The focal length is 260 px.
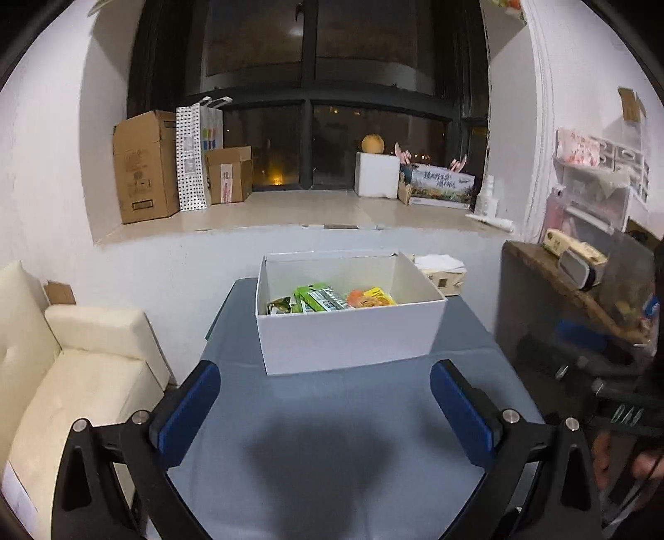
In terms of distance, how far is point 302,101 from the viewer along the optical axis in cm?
88.2

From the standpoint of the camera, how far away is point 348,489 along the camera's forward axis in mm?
228

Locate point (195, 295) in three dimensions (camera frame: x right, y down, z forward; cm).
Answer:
(-39.8, 2.4, 69.9)

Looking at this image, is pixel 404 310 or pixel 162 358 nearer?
pixel 404 310

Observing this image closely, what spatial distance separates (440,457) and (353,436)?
12.3cm

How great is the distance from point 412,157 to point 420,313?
99.8 cm

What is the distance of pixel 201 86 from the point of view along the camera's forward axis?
0.815 m

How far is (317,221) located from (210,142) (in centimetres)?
59.0

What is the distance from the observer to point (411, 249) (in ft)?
2.249

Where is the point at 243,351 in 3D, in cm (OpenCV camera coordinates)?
(-14.8, 11.1, 42.2)

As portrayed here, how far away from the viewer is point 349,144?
1021 millimetres

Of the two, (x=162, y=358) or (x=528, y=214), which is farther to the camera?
(x=162, y=358)

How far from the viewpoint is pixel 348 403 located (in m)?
0.341

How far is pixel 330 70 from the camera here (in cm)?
82.6

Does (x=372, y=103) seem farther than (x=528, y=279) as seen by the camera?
Yes

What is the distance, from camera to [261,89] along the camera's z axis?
2.701 ft

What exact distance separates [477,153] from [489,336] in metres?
0.922

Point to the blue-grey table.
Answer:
(332, 415)
